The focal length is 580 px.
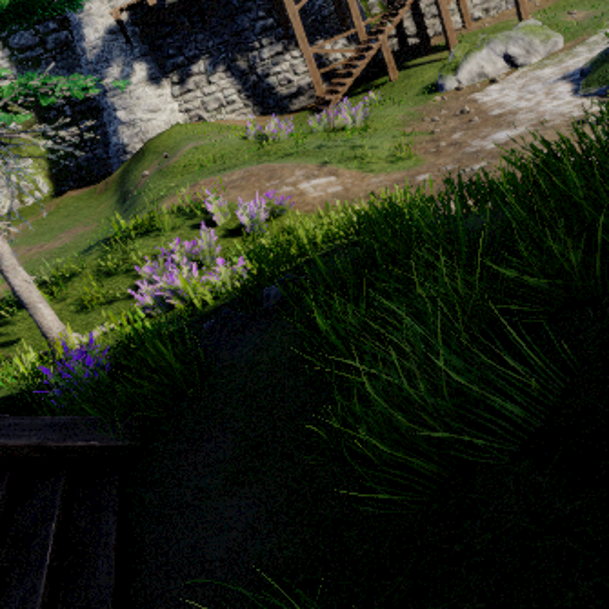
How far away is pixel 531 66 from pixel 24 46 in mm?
19925

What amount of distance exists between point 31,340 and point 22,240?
44.0ft

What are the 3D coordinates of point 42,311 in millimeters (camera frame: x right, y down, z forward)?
(-3627, 66, 7771)

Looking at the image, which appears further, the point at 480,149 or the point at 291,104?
the point at 291,104

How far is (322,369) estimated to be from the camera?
3768 millimetres

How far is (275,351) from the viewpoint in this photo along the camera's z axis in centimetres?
437

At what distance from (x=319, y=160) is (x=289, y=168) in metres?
0.73

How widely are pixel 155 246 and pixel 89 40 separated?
14.4 meters

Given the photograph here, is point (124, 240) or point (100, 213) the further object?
point (100, 213)

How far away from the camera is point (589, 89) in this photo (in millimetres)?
12556

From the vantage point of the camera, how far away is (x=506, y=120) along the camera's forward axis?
13.1 meters

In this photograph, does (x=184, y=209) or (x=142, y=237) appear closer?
(x=142, y=237)

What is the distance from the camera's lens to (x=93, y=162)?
25349 mm

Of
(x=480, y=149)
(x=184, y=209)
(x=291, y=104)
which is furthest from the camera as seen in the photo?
(x=291, y=104)

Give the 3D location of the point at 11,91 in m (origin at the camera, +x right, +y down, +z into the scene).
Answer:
(-3.46, -2.52, 6.32)

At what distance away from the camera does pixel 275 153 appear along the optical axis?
15135mm

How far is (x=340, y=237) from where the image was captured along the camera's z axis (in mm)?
6914

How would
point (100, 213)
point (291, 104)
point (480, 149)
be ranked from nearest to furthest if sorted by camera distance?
1. point (480, 149)
2. point (100, 213)
3. point (291, 104)

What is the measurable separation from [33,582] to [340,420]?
2041 mm

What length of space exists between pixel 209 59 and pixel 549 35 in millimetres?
12535

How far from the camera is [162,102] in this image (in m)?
22.2

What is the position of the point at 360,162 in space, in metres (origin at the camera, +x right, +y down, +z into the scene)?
(1.20, -3.20, 12.71)

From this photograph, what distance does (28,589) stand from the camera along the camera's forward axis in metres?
3.35
